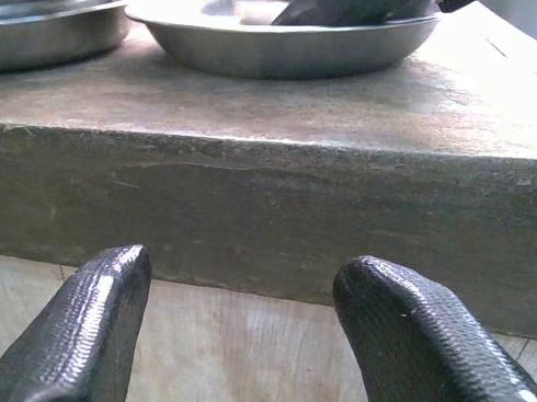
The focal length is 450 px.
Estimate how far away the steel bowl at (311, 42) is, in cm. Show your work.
Real size ≈ 14.4 cm
Edge pixels: (143, 24), (409, 53)
Size in pixels = √((409 - 143)² + (53 - 24)²) = 268 px
Depth = focal length · real size / size in pixels = 450 · 14.4 / 268 = 24.2 cm
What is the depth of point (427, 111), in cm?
18.8
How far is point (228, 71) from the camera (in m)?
0.236
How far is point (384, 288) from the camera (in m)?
0.082
